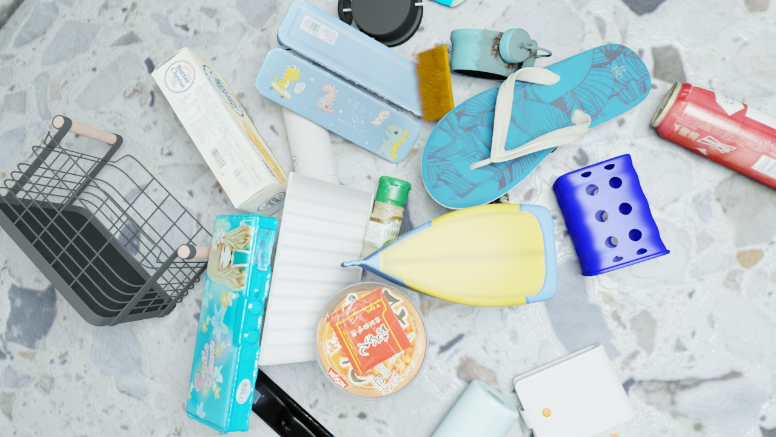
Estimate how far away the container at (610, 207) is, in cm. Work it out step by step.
Endpoints: (592, 164), (626, 266)
Actual size ≈ 12.0 cm
Size in pixels = √((626 - 592)² + (266 - 164)²) = 108 px
Focal length ≈ 560 px
Distance from the camera = focal length × actual size / size in pixels = 560 × 12.0 / 108 = 62.2 cm
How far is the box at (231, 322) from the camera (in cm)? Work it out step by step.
Endpoints: (249, 214), (217, 430)
Actual size ≈ 25.4 cm
Size in pixels = √((249 - 217)² + (430 - 214)²) = 218 px
Distance from the camera = focal length × actual size / size in pixels = 560 × 25.4 / 218 = 65.2 cm
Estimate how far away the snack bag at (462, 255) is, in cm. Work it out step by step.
Endpoints: (341, 264), (556, 264)
Actual size ≈ 23.0 cm
Size in pixels = 556 - 341 = 215 px
Distance from the camera = focal length × actual size / size in pixels = 560 × 23.0 / 215 = 59.9 cm
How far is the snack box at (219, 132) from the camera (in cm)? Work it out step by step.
Endpoints: (172, 56), (274, 214)
Actual size ≈ 23.8 cm
Size in pixels = √((274 - 172)² + (214 - 56)²) = 188 px
Distance from the camera = focal length × actual size / size in pixels = 560 × 23.8 / 188 = 70.9 cm
